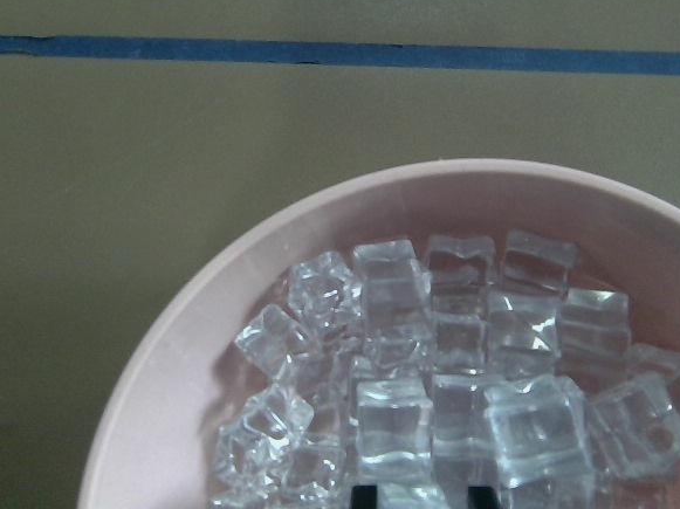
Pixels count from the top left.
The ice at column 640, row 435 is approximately 26 mm in width.
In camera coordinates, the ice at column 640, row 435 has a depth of 169 mm.
